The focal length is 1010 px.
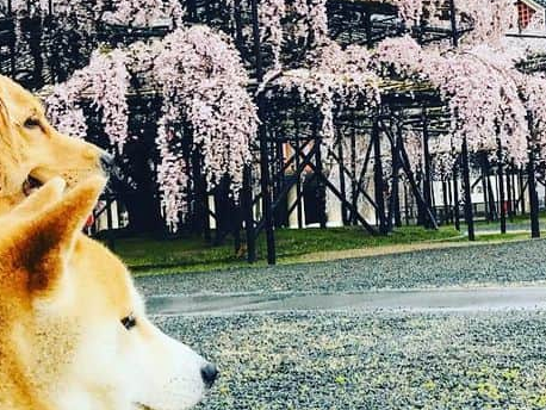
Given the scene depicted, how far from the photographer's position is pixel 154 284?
14.6m

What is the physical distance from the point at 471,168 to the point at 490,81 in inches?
599

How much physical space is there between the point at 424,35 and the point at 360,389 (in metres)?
18.4

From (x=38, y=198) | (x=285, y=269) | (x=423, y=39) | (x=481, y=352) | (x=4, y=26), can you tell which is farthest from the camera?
(x=423, y=39)

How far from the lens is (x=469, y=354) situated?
22.9ft

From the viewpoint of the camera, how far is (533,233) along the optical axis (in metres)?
20.3

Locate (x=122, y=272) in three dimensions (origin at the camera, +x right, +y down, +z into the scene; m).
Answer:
(-0.31, 0.14, 2.06)

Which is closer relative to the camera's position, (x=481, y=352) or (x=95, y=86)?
(x=481, y=352)

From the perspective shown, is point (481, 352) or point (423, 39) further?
point (423, 39)

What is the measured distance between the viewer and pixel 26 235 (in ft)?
5.37

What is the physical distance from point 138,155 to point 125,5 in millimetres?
3058

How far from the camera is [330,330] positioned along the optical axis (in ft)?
28.0

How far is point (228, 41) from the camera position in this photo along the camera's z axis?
18199 mm

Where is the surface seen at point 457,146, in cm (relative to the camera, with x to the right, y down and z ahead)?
(476, -152, 2603)

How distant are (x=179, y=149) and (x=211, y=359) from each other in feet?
35.6

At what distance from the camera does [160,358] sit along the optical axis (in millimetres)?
2115

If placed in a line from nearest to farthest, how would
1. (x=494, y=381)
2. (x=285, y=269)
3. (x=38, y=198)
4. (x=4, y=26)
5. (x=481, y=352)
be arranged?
1. (x=38, y=198)
2. (x=494, y=381)
3. (x=481, y=352)
4. (x=285, y=269)
5. (x=4, y=26)

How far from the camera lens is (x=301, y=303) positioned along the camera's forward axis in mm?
10697

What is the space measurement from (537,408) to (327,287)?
6.99 metres

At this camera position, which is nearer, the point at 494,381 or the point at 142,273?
the point at 494,381

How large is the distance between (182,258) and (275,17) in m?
5.75

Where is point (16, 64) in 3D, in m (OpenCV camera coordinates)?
(-4.81, -2.62, 19.11)

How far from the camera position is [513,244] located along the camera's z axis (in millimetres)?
18296
